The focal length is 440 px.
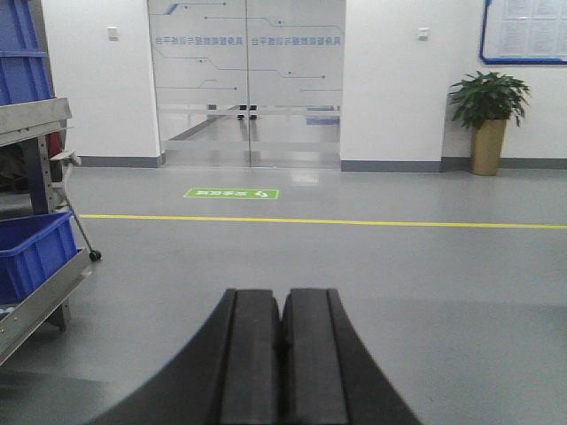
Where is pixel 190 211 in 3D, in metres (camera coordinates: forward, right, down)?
(3.048, -0.567, 0.120)

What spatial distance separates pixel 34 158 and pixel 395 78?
124.28 inches

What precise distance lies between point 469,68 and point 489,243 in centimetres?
213.6

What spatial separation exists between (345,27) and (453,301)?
271.9 centimetres

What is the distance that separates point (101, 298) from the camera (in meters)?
1.918

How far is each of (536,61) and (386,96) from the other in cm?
134.7

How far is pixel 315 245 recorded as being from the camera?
246.7 cm

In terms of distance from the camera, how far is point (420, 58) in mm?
3821

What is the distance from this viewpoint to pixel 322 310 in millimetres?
109

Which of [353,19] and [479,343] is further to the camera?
[353,19]

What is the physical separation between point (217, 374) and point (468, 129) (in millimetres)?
4439

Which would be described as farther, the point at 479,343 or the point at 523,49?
the point at 523,49

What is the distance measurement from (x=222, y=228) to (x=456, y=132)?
101.55 inches

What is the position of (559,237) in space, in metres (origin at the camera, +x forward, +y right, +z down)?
(2.569, 1.668, 0.254)

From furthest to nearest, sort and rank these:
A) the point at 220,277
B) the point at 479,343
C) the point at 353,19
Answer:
the point at 353,19 → the point at 220,277 → the point at 479,343

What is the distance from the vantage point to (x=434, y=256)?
7.628 ft

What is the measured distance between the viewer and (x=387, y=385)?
86 mm

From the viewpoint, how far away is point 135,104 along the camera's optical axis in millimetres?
4090

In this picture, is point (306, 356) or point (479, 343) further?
point (479, 343)

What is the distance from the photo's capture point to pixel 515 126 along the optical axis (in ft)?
13.347

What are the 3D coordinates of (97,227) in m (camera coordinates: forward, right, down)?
(2.758, -1.092, 0.207)

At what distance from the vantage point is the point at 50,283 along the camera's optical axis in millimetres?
1312

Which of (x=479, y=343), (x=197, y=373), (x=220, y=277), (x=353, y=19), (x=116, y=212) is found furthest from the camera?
(x=353, y=19)
